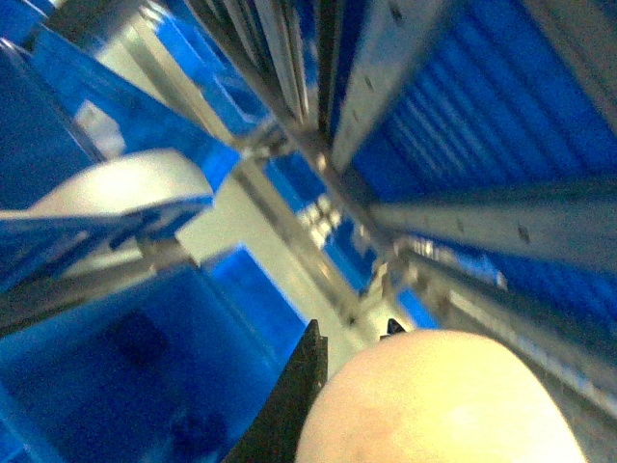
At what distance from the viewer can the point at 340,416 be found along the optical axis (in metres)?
0.07

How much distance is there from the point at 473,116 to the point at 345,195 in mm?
495

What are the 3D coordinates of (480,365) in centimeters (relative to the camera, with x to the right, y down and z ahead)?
(3.3, 2.5, 7.8)

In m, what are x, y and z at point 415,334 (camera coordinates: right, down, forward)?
(0.022, 0.021, 0.087)

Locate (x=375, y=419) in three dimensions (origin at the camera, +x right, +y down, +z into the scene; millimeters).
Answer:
(11, 33, 70)

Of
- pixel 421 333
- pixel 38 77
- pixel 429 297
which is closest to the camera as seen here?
pixel 421 333

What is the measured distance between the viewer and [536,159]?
0.779 feet

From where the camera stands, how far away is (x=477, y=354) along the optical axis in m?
0.08

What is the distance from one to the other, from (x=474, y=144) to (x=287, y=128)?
1.629ft

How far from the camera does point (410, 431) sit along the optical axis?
0.218 feet

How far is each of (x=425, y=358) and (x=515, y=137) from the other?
212 millimetres

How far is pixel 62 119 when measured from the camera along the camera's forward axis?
0.64 metres

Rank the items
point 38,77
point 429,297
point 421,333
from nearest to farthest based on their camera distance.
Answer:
1. point 421,333
2. point 38,77
3. point 429,297

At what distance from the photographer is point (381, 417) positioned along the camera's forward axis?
2.75 inches

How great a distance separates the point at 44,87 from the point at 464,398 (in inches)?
31.77

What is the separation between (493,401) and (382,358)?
0.88 inches

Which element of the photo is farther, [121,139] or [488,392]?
[121,139]

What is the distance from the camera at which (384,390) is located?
74mm

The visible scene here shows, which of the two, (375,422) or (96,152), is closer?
(375,422)

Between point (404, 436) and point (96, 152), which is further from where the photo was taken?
point (96, 152)

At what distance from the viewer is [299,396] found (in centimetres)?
8.0

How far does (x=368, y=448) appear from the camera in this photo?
66mm
